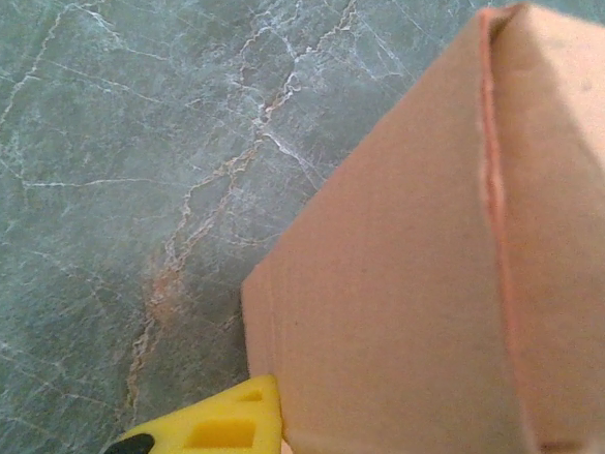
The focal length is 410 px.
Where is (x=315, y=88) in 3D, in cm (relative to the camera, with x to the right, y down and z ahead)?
(0.5, -5.1, 15.0)

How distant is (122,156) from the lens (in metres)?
0.114

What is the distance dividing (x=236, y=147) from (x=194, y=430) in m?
0.087

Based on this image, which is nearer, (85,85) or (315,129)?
(85,85)

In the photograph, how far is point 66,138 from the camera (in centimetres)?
10.8

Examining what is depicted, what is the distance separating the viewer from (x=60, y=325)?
0.327 feet

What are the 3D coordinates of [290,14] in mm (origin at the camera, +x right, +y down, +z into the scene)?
(-5, -79, 151)

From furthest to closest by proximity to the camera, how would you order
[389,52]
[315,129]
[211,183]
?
[389,52] > [315,129] > [211,183]

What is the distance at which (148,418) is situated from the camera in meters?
0.105

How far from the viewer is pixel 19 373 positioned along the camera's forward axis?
0.308 ft

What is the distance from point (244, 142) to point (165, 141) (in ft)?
0.083

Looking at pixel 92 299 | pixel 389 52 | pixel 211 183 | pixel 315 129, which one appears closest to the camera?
pixel 92 299

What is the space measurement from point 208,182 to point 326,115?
5.3 cm

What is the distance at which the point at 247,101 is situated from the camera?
5.36 inches

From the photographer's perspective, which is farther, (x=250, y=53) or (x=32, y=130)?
(x=250, y=53)

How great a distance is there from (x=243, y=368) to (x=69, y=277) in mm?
54

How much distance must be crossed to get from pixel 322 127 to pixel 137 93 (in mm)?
63

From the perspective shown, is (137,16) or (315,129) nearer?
(137,16)

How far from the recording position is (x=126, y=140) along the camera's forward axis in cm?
11.6

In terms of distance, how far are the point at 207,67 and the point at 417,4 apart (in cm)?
10.9

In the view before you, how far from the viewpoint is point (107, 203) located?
0.110 m

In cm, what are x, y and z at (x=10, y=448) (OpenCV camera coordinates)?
(-6.8, 5.2, 9.1)

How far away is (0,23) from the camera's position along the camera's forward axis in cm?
10.6
